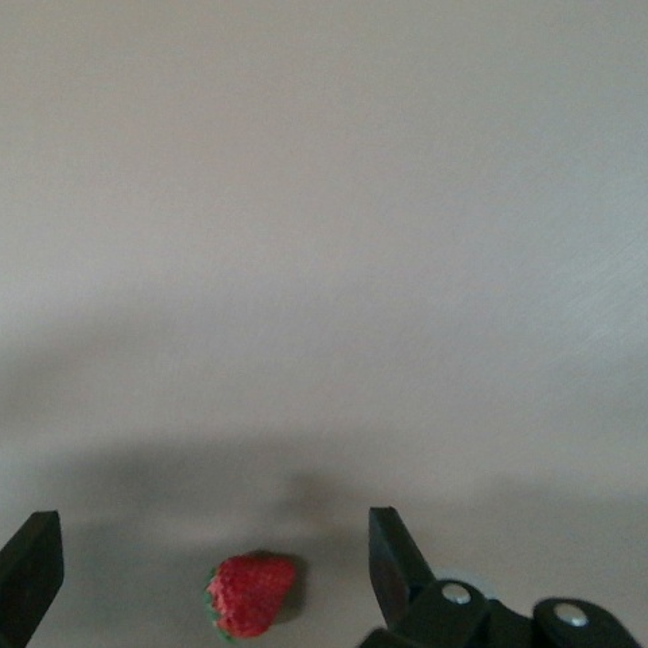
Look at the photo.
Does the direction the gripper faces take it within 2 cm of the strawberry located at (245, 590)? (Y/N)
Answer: N
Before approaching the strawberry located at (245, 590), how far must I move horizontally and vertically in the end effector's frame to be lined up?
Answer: right 0.9 cm, down 5.2 cm
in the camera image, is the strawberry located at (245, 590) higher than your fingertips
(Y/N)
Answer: N
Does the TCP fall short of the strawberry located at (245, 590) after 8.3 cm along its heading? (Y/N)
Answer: N
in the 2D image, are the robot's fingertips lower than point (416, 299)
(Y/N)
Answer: Y
